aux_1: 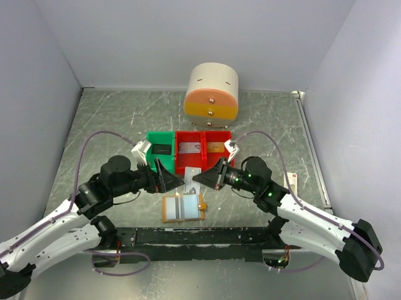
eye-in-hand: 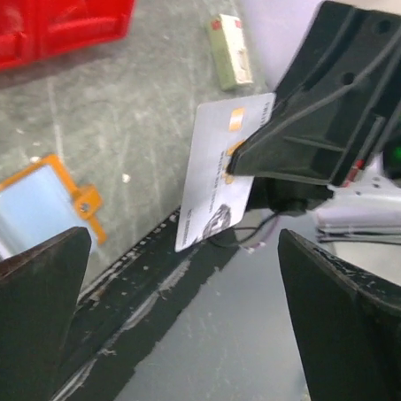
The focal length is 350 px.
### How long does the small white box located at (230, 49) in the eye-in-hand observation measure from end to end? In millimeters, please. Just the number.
113

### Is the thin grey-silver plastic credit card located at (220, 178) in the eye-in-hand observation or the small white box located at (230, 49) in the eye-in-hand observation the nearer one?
thin grey-silver plastic credit card

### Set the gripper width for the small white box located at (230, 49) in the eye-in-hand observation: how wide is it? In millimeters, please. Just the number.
58

